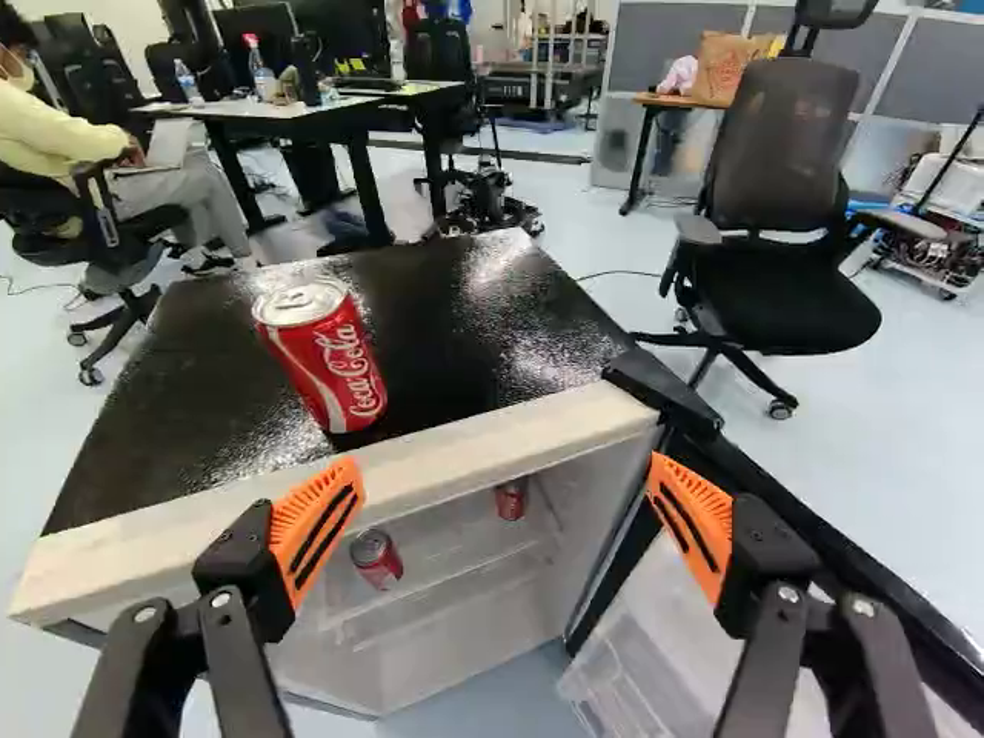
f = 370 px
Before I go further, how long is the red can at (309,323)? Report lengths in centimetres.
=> 10.3
